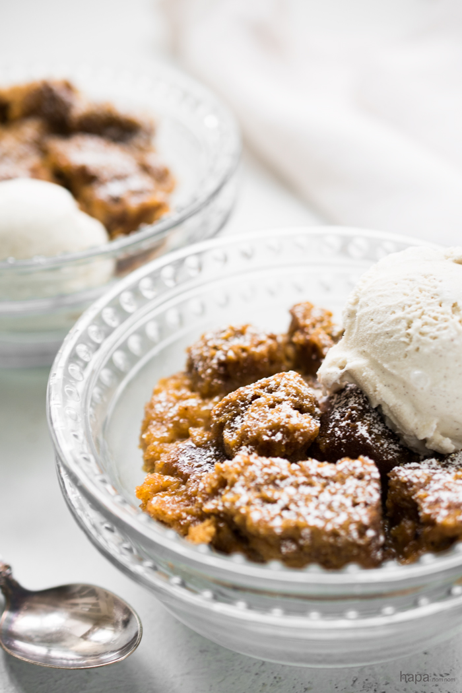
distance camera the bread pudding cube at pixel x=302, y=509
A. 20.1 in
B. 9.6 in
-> B
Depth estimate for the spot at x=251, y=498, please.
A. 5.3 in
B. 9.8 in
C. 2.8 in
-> B
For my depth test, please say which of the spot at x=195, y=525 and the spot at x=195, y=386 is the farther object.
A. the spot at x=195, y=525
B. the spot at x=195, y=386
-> B
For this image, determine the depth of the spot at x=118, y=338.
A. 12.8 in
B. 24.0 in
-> A
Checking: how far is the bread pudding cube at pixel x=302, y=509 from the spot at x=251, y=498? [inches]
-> 0.5 in
